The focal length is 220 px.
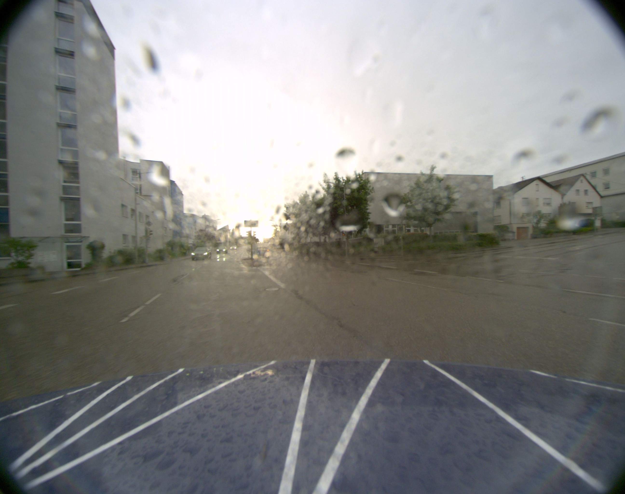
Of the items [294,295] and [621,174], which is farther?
[621,174]

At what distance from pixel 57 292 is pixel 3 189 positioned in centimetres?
1622

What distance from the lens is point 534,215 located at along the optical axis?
39.7 meters

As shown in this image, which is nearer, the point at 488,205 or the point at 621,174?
the point at 488,205

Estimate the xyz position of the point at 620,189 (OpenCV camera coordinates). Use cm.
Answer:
(6927, -1340, 4954)

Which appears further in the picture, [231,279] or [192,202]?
[192,202]

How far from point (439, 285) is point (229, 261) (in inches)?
838

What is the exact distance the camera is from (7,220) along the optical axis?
15388 mm

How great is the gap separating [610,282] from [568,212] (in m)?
45.2

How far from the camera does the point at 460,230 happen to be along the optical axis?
36.0 m

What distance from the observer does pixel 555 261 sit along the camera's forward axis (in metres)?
13.8

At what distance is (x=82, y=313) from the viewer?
18.7 ft

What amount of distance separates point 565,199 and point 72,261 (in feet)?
257

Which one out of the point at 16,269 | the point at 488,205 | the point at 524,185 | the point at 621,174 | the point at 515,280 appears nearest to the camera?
the point at 515,280

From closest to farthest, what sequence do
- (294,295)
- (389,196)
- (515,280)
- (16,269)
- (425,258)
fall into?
(294,295), (515,280), (16,269), (425,258), (389,196)

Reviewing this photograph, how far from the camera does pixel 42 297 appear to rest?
25.2 feet

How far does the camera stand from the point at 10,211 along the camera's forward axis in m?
15.4

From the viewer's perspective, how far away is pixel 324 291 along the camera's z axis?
26.7 feet

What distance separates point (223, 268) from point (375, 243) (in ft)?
55.5

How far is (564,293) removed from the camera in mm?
7484

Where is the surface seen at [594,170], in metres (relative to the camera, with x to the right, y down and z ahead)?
(68.51, -19.29, 53.47)

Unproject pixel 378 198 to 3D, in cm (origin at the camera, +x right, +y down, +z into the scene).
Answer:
(993, -775, 3344)

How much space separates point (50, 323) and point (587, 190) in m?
78.8
